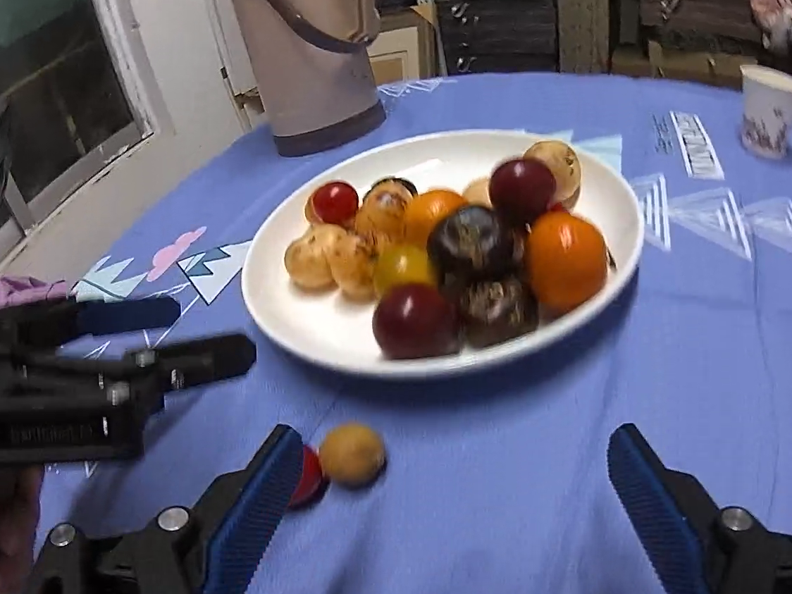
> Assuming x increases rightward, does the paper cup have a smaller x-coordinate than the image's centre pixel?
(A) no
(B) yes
A
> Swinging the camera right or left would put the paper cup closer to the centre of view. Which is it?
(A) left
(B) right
B
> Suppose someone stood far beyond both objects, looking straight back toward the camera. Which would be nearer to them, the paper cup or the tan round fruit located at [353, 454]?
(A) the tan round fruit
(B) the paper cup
B
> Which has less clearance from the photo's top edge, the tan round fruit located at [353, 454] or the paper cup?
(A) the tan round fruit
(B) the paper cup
B
